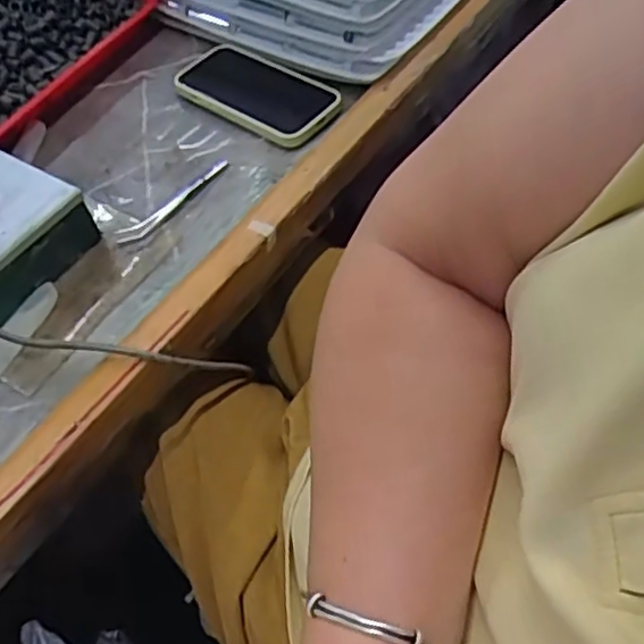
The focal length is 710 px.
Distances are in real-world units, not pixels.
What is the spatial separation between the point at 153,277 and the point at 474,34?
0.402 m

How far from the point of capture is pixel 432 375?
0.903 feet

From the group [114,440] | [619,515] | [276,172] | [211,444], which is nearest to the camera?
[619,515]

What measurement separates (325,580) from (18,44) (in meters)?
0.614

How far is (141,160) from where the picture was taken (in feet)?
2.021

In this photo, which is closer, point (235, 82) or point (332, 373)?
point (332, 373)

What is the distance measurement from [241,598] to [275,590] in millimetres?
22

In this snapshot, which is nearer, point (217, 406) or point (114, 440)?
point (114, 440)

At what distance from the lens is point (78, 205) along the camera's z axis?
20.89 inches

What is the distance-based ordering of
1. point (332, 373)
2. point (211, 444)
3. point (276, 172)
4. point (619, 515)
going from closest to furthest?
point (619, 515) < point (332, 373) < point (211, 444) < point (276, 172)

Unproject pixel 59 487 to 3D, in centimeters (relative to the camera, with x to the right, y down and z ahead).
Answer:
(-16.4, 10.3, 43.5)

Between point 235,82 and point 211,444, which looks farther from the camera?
point 235,82

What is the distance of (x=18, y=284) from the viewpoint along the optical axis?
1.662 feet

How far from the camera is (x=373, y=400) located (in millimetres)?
274

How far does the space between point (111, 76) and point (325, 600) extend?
0.575m

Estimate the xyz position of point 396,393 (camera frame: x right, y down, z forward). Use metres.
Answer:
(0.028, 0.028, 0.274)

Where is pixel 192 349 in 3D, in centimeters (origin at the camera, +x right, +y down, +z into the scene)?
(-9.2, 1.9, 50.0)

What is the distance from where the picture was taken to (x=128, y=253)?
54.9cm

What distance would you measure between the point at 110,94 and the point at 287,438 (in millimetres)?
397

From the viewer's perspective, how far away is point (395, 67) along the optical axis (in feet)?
2.067

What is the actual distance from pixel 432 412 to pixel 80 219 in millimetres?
364

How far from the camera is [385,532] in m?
0.265

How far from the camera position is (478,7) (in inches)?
27.41
